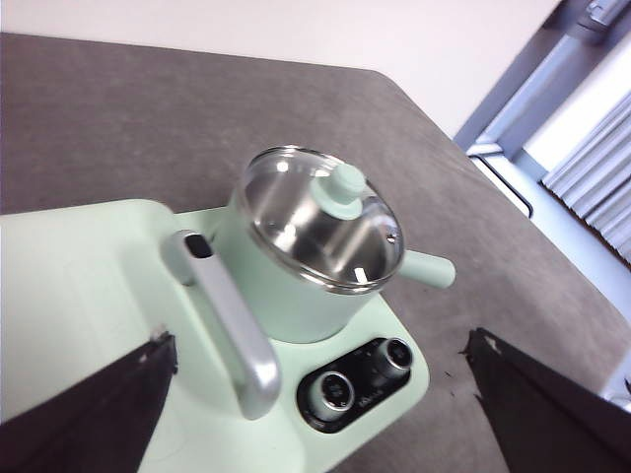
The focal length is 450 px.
If I'm looking through this camera, how far away is the point at (172, 135) (m)? A rough figure will do.
roughly 0.58 m
Determine whether the point at (322, 199) is located at a distance greater than 0.52 m from the camera. Yes or no?
no
Which is farther away in this picture, the point at (455, 337) or the point at (290, 276)?
the point at (455, 337)
Depth comparison between the point at (105, 57) and the point at (45, 146): which is farther?
the point at (105, 57)
Give me the depth of the point at (446, 85). Use m. A rough figure will do.
roughly 1.38 m
Checking: how far is the point at (446, 85) from the point at (290, 276) (m)? A rough figure will do.
roughly 1.23 m
Now find how far the point at (105, 57) is from the point at (45, 146). Use m. A rough figure will do.
roughly 0.22 m
